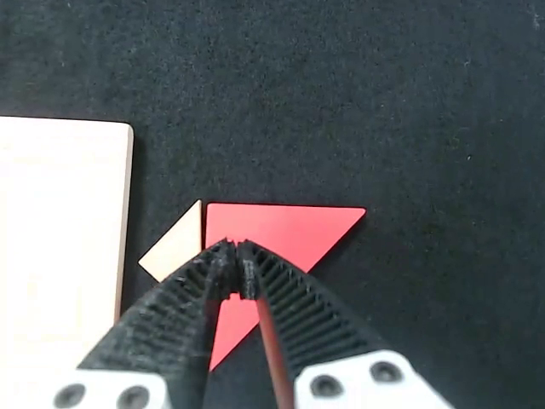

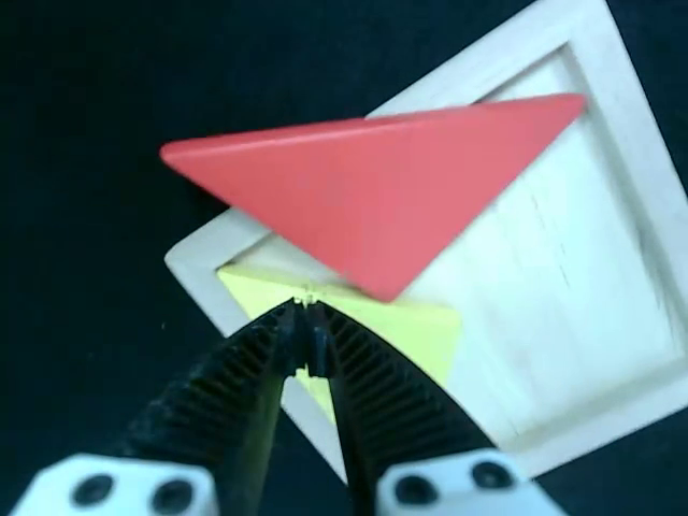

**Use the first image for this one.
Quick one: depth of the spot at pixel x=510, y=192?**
approximately 183 mm

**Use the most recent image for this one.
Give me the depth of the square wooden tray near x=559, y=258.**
approximately 138 mm

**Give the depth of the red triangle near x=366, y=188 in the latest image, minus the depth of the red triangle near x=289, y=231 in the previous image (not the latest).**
-50 mm

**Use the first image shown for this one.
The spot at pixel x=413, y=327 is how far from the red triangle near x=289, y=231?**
approximately 68 mm

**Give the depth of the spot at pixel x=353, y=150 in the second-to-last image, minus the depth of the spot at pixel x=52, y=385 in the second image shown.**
30 mm

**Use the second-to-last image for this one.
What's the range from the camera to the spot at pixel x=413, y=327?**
approximately 169 mm

